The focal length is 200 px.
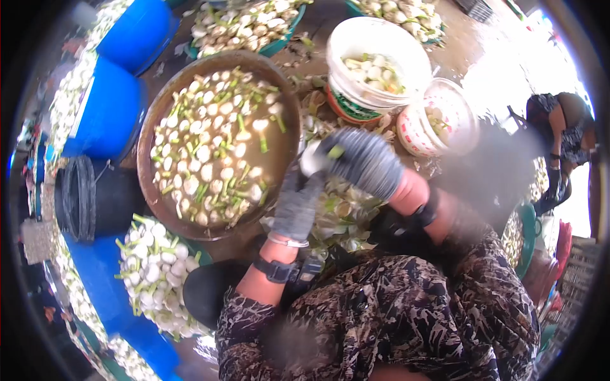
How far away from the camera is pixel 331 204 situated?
22.20 inches

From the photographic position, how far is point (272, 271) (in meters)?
0.279

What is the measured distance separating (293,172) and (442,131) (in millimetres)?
652

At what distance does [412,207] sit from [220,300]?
359mm

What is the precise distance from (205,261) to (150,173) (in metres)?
0.430

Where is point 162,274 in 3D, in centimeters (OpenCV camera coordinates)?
(-49.8, 27.9, 49.6)

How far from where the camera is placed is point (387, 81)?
555 millimetres

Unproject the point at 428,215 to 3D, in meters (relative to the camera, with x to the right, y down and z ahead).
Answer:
(0.183, 0.032, 0.251)

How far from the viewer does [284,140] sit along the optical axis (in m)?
0.555

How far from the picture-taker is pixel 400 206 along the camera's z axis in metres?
0.260

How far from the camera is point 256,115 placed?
1.842 feet

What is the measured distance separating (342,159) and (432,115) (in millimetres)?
590

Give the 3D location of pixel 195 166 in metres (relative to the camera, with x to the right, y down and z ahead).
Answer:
(-0.363, -0.092, 0.560)

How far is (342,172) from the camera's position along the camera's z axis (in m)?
0.270

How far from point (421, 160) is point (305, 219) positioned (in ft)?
2.193

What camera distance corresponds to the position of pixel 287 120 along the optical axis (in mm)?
544

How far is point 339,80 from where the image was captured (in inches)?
17.52

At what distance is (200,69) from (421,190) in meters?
0.764
